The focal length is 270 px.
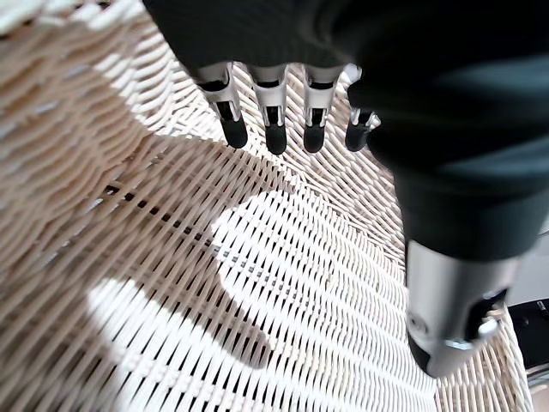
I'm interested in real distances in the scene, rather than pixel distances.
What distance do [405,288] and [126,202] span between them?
0.843 feet

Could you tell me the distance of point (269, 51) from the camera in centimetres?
6.8

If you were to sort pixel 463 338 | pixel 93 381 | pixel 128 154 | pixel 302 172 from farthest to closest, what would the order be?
pixel 302 172 > pixel 128 154 > pixel 93 381 > pixel 463 338

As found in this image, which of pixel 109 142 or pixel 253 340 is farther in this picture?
pixel 253 340

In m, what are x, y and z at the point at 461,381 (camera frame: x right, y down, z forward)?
(0.157, 0.139, 0.233)

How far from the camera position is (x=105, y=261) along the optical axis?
0.127 metres

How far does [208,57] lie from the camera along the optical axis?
76mm

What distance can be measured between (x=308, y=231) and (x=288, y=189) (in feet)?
0.129

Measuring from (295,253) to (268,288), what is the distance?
3.8cm

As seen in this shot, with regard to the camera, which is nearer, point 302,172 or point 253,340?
point 253,340

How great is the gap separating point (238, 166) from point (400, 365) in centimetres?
20.8

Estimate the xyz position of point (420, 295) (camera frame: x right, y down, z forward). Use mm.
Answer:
(38, 20, 72)

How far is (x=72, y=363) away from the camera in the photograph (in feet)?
0.347

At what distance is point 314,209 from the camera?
23.7 cm

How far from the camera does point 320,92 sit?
119mm

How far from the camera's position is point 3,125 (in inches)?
3.05

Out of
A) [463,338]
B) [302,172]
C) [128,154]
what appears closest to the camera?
[463,338]

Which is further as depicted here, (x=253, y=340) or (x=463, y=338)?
(x=253, y=340)

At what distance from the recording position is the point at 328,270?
0.219 m

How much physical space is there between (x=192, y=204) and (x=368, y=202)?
15.4 cm

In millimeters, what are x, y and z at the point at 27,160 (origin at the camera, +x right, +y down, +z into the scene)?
(-85, -21, 90)

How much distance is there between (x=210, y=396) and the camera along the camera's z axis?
13.1 cm

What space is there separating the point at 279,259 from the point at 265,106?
105mm
